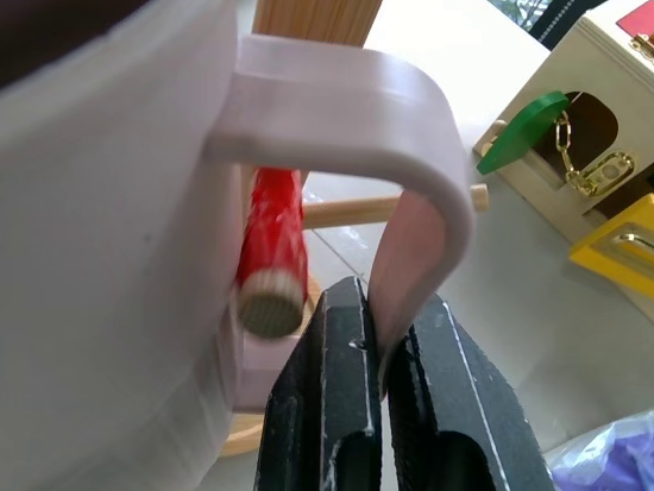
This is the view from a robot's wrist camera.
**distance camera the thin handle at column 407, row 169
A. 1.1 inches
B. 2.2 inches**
B. 2.2 inches

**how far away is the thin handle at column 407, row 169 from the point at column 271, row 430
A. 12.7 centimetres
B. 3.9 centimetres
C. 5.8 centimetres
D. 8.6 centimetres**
B. 3.9 centimetres

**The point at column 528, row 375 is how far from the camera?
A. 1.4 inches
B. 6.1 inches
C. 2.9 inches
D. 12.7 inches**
D. 12.7 inches

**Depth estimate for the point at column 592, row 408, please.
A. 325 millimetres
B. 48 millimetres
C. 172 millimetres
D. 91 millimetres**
A. 325 millimetres

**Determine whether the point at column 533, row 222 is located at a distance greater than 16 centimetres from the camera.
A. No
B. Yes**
B. Yes

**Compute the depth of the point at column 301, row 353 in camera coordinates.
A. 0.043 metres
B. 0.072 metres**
B. 0.072 metres

